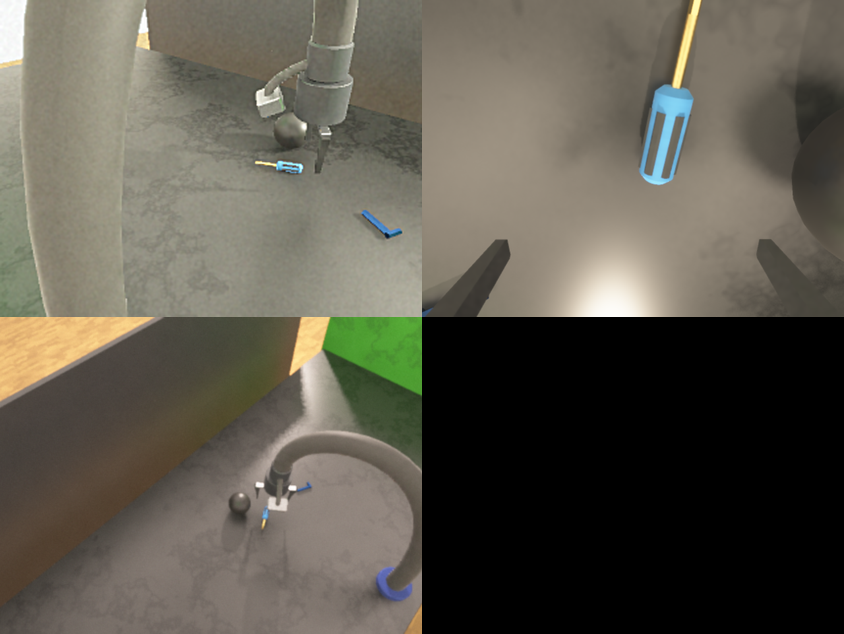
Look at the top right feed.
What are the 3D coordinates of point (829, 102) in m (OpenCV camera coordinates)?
(0.090, -0.025, 0.127)

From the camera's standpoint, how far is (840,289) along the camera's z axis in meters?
0.17

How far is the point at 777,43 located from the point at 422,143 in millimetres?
165

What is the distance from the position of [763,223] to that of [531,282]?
0.14 metres

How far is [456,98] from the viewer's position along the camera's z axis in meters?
0.12

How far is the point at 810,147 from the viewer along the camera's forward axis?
0.11m

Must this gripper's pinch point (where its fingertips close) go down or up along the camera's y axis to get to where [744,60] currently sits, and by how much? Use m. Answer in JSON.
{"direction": "up", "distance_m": 0.074}

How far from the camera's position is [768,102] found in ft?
0.41

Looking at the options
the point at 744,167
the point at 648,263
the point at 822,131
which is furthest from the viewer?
the point at 648,263

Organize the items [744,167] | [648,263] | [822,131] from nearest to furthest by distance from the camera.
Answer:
[822,131] → [744,167] → [648,263]

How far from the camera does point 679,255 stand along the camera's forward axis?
16.0cm

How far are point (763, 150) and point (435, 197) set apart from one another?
166 mm

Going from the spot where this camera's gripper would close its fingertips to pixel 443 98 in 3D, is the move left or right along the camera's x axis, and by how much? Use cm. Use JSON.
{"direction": "left", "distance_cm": 8.4}

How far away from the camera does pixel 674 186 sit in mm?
142

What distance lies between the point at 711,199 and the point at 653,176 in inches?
1.69

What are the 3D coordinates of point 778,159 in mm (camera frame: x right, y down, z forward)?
(72, 0, 137)

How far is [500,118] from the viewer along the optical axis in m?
0.13

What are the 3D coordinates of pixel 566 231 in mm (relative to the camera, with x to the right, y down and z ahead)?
(-36, 39, 151)

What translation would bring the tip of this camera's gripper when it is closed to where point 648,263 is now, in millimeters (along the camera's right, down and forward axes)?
(9, 29, 60)

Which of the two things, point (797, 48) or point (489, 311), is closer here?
point (797, 48)

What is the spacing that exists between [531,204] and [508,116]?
1.86 inches

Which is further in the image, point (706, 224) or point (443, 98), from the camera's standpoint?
point (706, 224)

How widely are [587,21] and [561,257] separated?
0.12 m

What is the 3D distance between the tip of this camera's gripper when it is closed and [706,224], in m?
0.06

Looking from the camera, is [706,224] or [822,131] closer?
[822,131]

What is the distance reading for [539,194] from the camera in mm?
142

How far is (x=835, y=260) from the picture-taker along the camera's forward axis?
0.538ft
